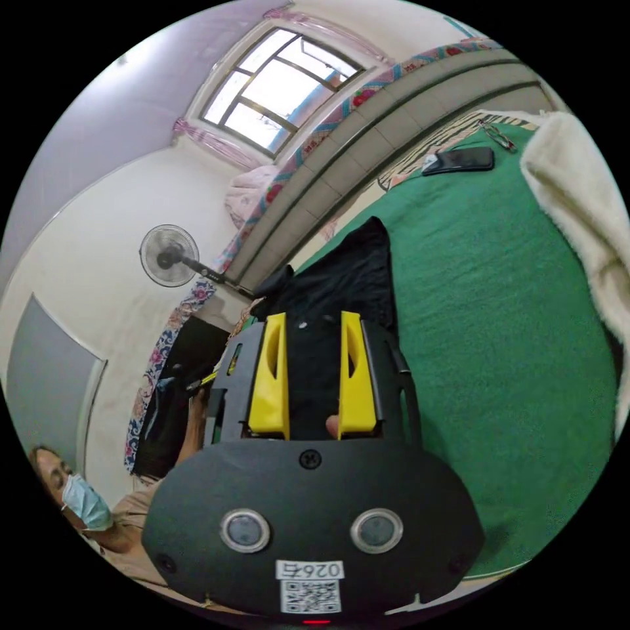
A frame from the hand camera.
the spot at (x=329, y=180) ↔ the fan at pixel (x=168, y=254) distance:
124.0 cm.
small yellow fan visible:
0.
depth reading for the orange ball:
Orange ball not found.
